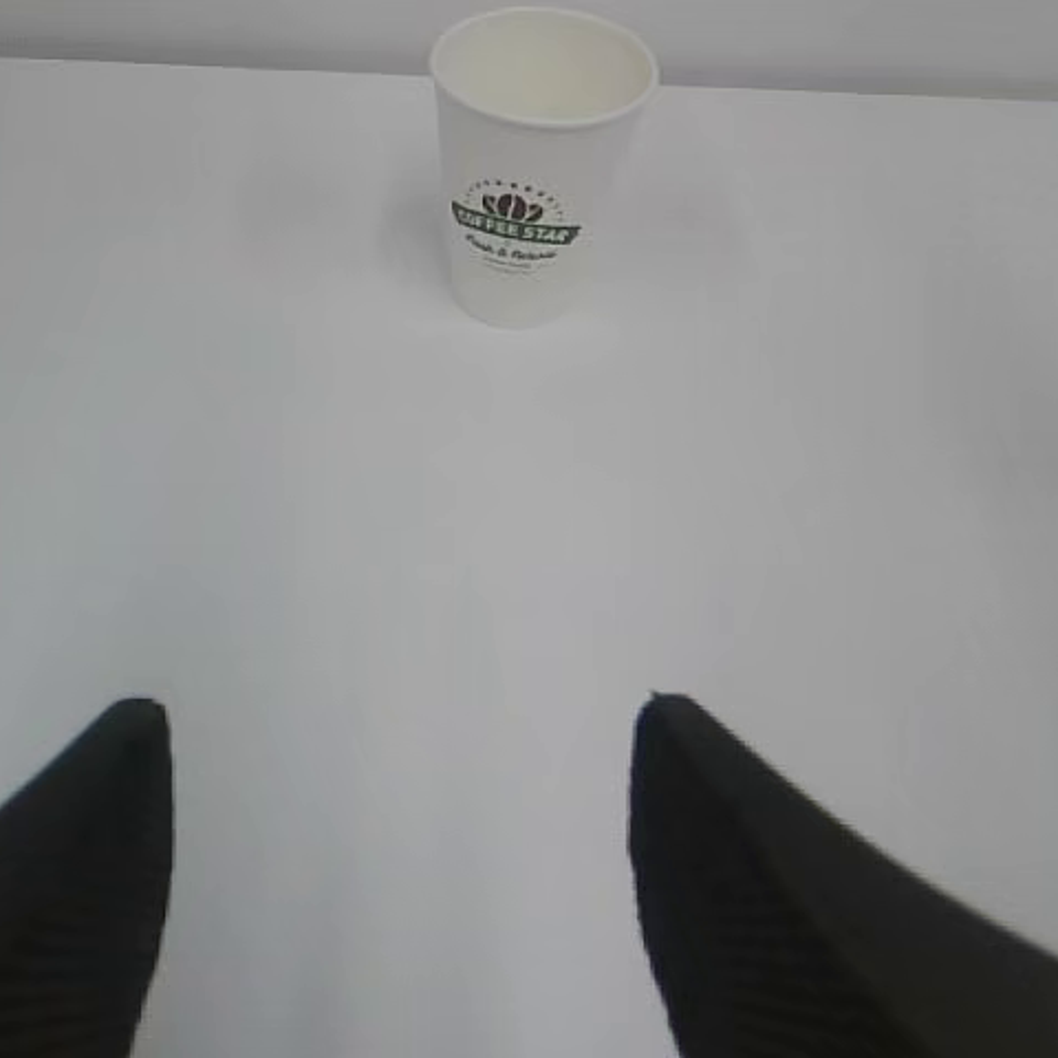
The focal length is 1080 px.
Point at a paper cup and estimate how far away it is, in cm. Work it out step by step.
Location: (541, 166)
Edges: (441, 173), (623, 158)
Apparent size = sqrt((623 - 441)**2 + (173 - 158)**2) = 183 px
True size ~ 7.5 cm
Depth = focal length * true size / apparent size = 1080 * 7.5 / 183 = 44.3 cm
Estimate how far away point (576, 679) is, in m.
0.388
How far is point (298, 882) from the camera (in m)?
0.341
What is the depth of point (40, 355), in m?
0.487
